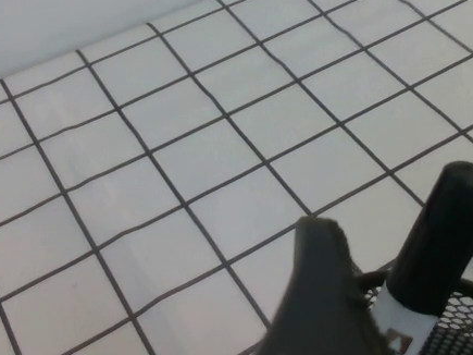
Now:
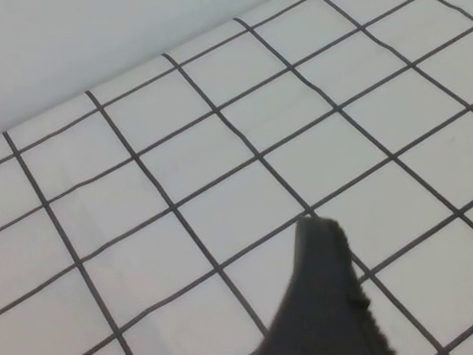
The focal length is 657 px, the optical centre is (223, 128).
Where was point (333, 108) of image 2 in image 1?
[293, 80]
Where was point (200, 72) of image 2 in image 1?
[179, 41]
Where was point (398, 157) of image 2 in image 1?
[345, 124]
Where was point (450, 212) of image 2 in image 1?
[383, 171]
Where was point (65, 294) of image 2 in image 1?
[51, 216]
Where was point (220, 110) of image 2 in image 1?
[194, 74]
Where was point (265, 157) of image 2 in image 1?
[232, 116]
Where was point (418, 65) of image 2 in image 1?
[369, 49]
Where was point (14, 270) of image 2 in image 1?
[7, 195]
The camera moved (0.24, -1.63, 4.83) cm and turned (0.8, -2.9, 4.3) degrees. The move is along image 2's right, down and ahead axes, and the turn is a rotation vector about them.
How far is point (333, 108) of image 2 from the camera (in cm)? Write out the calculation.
In image 1: (293, 80)
Lens distortion: small
Without the rotation = (293, 80) rotated by (-0.8, 2.9, -4.3) degrees = (323, 83)
Parallax in y = 83 - 108 = -25 px
Pixels from centre = 83 - 128 = -45 px
Depth = (focal length * move down - pixels from centre * move ahead) / parallax = (657 * (-1.63) - (-45) * 4.83) / (-25) = (-1070.91 - (-217.35)) / (-25) = -853.56 / (-25) = 34.1 cm
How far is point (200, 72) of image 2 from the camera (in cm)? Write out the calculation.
In image 1: (179, 41)
Lens distortion: small
Without the rotation = (179, 41) rotated by (-0.8, 2.9, -4.3) degrees = (206, 53)
Parallax in y = 53 - 72 = -19 px
Pixels from centre = 53 - 128 = -75 px
Depth = (focal length * move down - pixels from centre * move ahead) / parallax = (657 * (-1.63) - (-75) * 4.83) / (-19) = (-1070.91 - (-362.25)) / (-19) = -708.66 / (-19) = 37.3 cm
